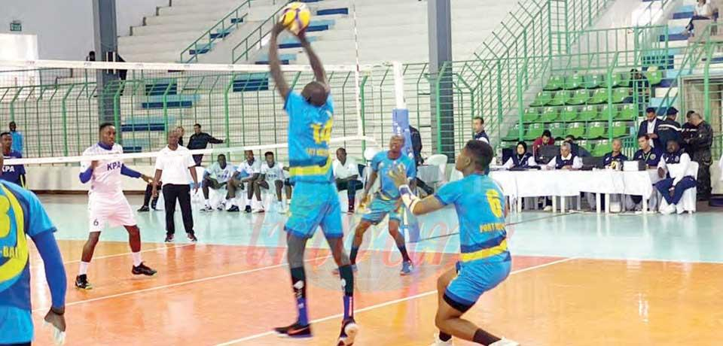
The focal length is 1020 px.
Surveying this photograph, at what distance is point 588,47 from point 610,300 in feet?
48.2

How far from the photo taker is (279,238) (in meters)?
14.8

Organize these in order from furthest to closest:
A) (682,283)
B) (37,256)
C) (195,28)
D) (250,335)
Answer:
(195,28) > (37,256) > (682,283) > (250,335)

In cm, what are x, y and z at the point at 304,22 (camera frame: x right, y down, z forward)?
(-38, -100, 675)

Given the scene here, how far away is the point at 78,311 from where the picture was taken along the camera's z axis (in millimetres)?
9156

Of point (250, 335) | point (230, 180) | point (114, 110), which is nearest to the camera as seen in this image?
point (250, 335)

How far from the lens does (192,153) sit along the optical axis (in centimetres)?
1120

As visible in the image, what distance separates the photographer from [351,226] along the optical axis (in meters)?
16.2

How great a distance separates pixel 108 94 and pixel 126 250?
11116mm

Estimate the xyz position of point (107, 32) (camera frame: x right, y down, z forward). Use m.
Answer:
(-6.38, -3.52, 25.48)

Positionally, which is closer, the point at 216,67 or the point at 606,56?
the point at 216,67

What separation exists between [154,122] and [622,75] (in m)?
11.0

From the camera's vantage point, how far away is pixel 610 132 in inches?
755

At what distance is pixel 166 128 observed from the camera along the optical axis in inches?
946

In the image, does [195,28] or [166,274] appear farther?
[195,28]

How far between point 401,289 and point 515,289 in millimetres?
1102

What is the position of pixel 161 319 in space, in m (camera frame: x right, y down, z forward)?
(-1.70, 1.24, 8.62)

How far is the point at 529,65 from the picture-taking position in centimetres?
2272

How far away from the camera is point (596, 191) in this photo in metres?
17.1

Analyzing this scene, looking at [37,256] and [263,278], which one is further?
[37,256]

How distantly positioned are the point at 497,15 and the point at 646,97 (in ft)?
18.6

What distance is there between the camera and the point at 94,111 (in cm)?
2495

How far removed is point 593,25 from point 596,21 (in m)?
0.15
